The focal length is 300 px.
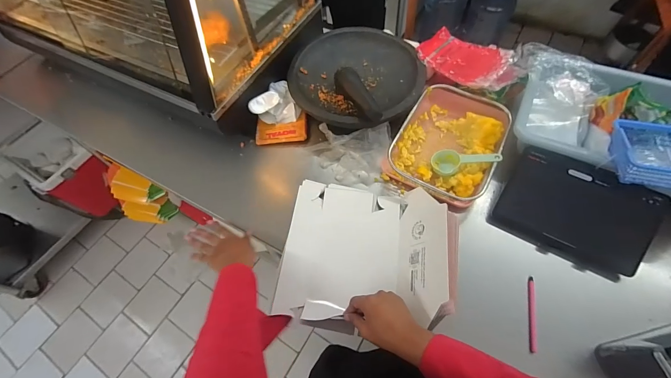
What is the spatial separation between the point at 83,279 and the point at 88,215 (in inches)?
12.36

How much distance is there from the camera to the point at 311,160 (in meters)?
0.724

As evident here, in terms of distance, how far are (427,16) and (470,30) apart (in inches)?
10.98

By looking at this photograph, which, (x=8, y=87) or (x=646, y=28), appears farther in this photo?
(x=646, y=28)

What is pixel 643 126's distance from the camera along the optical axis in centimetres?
57.0

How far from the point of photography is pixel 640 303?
1.716 ft

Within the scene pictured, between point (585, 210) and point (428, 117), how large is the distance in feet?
1.211

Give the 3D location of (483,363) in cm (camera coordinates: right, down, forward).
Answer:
(18.7, 22.0, 37.9)

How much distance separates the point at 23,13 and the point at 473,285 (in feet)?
4.709

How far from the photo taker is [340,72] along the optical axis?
73.0 cm

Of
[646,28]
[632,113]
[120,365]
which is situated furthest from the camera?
[646,28]

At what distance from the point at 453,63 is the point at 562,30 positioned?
164.2cm

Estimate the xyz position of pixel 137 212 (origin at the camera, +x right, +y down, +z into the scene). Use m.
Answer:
(-0.842, 0.101, 1.278)

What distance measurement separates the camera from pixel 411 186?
65.4 centimetres

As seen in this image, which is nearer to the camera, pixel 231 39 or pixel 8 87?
pixel 231 39

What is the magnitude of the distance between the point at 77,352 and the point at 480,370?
5.200ft

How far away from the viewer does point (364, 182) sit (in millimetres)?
707

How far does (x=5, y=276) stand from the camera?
1.188 meters

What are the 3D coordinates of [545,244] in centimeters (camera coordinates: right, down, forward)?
(41.4, 10.9, 59.3)

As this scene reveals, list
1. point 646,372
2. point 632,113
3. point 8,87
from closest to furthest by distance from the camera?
point 646,372
point 632,113
point 8,87

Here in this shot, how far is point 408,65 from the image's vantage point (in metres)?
0.767

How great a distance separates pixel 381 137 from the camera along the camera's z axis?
2.215 ft
